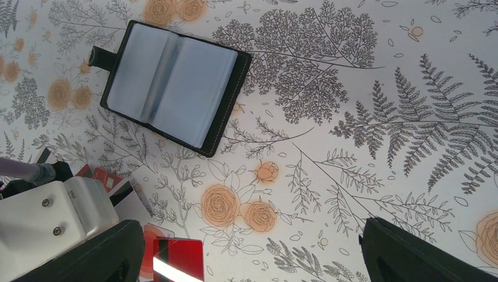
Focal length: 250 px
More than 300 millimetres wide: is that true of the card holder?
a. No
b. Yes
a
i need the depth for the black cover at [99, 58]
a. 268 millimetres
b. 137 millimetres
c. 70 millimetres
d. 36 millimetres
a
